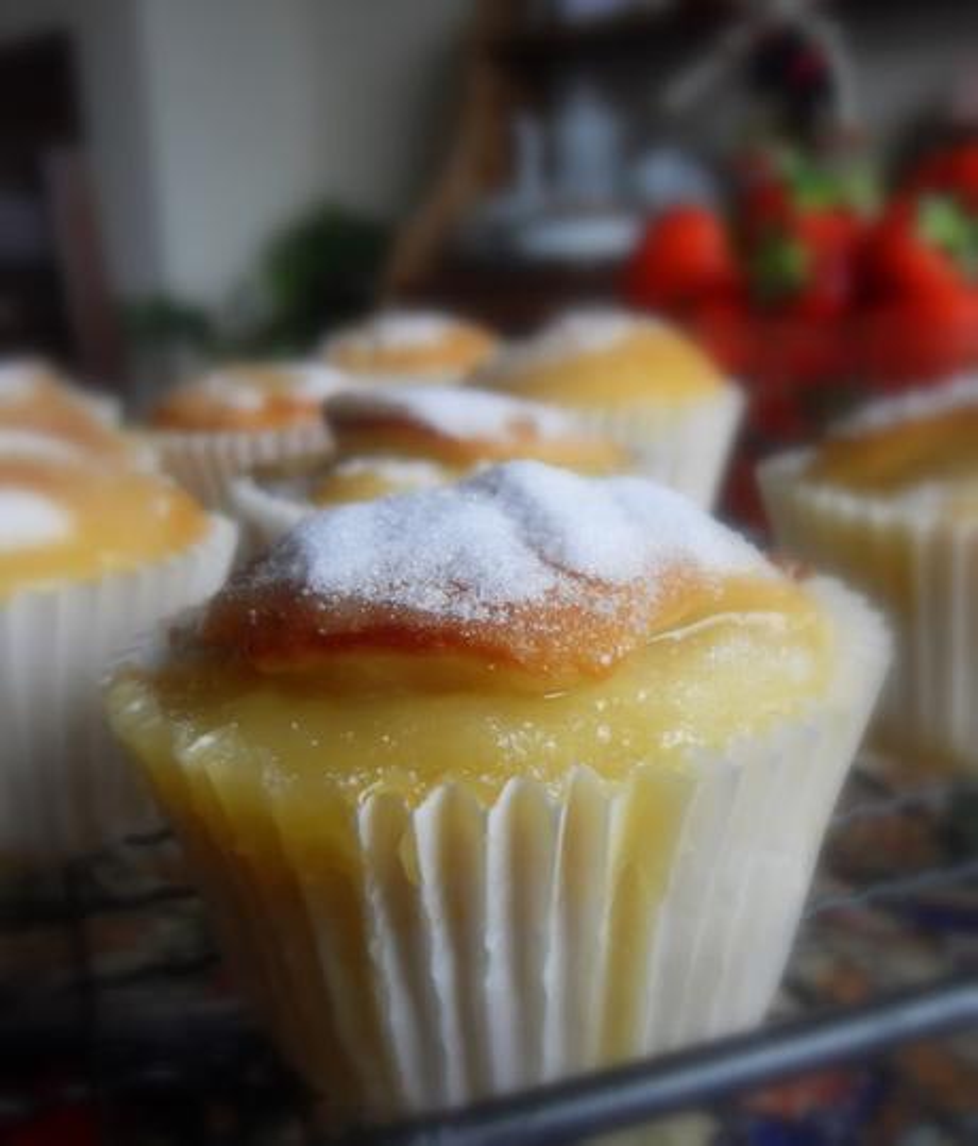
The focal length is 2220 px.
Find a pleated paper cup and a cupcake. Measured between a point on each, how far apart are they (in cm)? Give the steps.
Pleated paper cup: pixel (509, 902), depth ≈ 21.7 cm
Cupcake: pixel (504, 781), depth ≈ 21.1 cm
Offset across the image ≈ 1.2 cm
Depth offset = 21.7 - 21.1 = 0.6 cm
Total distance = √(offset across the image² + depth offset²) = √(1.2² + 0.6²) = 1.3 cm
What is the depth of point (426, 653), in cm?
21.4
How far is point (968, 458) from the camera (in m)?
0.302
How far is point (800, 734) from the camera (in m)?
0.222
